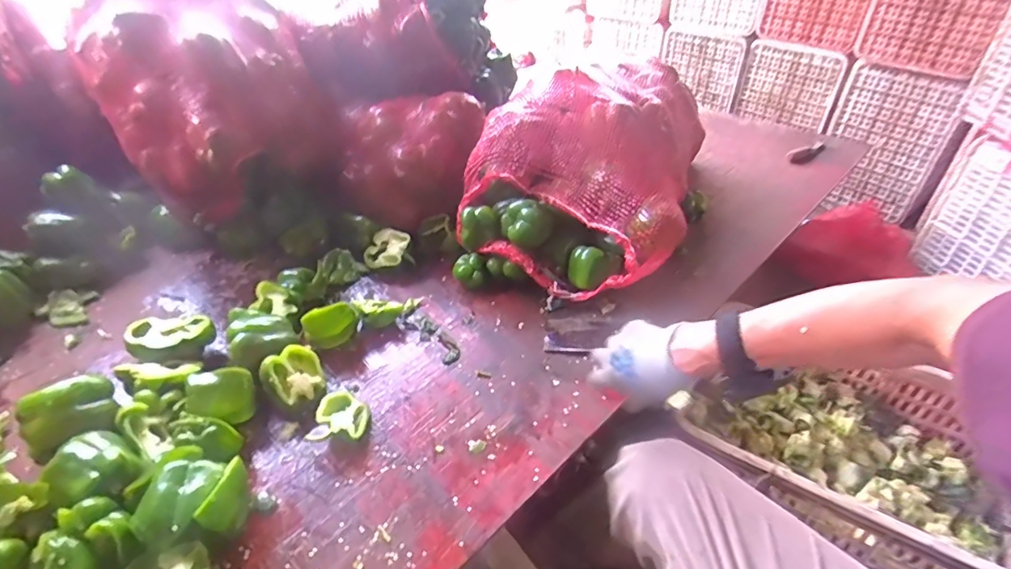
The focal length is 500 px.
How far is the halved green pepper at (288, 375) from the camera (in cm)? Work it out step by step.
Endpoints: (293, 344), (293, 414)
Actual span ≈ 9.5 cm
Apparent span = 414 - 344 = 70 px
Distance = focal length × actual span / apparent span = 500 × 9.5 / 70 = 67.9 cm
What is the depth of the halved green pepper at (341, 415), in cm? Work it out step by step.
Endpoints: (304, 439), (369, 408)
Actual span ≈ 9.3 cm
Apparent span = √((369 - 304)² + (439 - 408)²) = 72 px
Distance = focal length × actual span / apparent span = 500 × 9.3 / 72 = 64.6 cm
